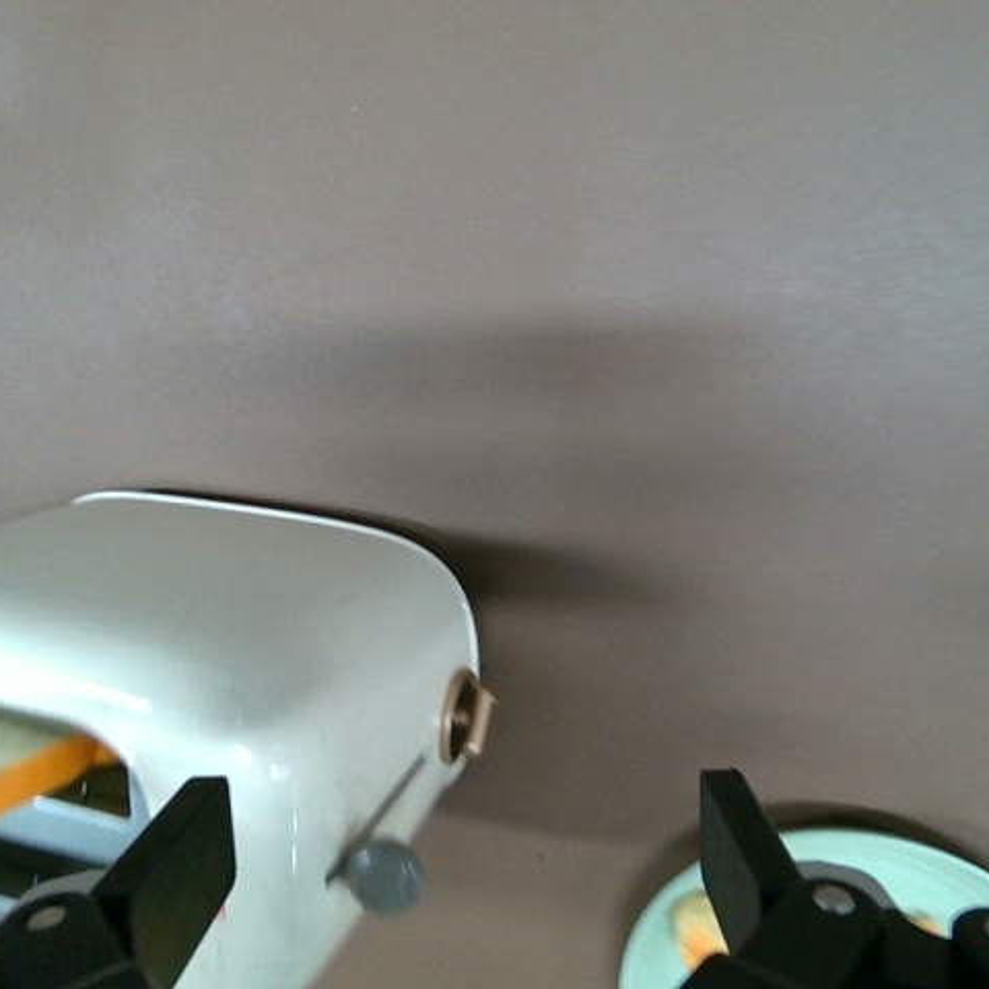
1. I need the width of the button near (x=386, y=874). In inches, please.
Roughly 0.9 in
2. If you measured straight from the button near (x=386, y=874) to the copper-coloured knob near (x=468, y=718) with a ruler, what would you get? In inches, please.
Roughly 4.1 in
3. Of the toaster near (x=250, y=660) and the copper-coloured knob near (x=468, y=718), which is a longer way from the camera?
The copper-coloured knob
